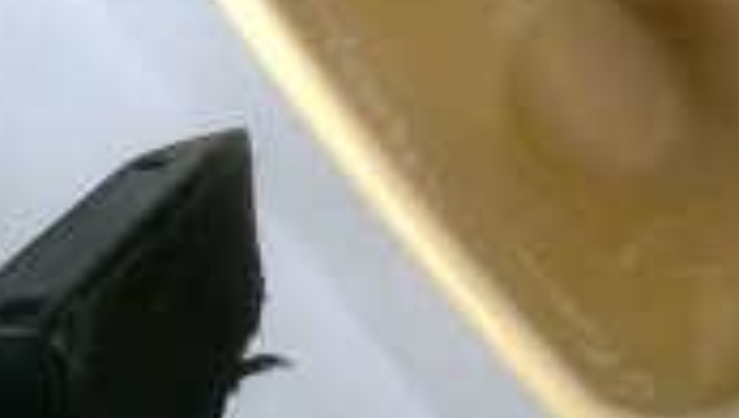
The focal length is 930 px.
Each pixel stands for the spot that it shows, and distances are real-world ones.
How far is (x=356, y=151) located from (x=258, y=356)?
17.9 centimetres

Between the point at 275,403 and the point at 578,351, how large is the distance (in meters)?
0.18

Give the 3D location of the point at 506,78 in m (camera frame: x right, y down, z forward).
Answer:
(0.043, -0.041, 0.285)

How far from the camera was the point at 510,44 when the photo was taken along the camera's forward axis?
28.4 cm

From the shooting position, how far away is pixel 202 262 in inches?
3.46

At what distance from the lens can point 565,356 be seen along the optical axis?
0.17 m

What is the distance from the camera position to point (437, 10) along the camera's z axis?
0.868 feet

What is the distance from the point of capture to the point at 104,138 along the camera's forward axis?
0.32m

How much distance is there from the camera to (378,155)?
0.16 meters

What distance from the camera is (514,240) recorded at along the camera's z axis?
186mm

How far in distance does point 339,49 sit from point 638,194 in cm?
13.9

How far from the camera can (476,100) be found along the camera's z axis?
0.28 m

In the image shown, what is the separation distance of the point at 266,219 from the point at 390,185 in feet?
0.53

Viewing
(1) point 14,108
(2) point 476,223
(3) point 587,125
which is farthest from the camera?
(1) point 14,108

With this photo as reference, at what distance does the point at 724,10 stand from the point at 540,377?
16.2cm

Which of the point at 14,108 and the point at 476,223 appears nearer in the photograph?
the point at 476,223

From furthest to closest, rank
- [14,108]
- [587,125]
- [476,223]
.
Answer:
1. [14,108]
2. [587,125]
3. [476,223]

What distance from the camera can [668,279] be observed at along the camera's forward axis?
0.22m

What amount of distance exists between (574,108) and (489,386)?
99mm

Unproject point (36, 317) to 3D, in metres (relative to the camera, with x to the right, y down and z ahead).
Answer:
(-0.023, 0.007, 0.070)

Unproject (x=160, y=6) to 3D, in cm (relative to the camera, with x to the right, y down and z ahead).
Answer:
(-6.6, -6.6, 31.0)
